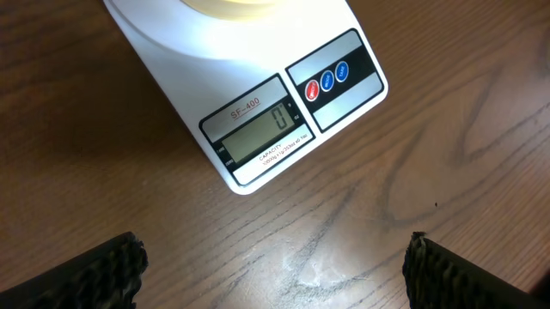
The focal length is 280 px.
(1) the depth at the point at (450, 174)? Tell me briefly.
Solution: The camera is 25.8 cm from the point at (450, 174).
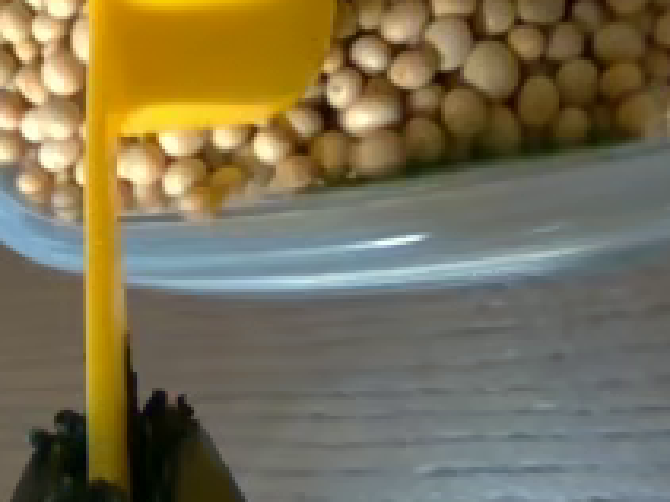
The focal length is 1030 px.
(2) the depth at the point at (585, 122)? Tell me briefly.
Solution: The camera is 16.1 cm from the point at (585, 122).
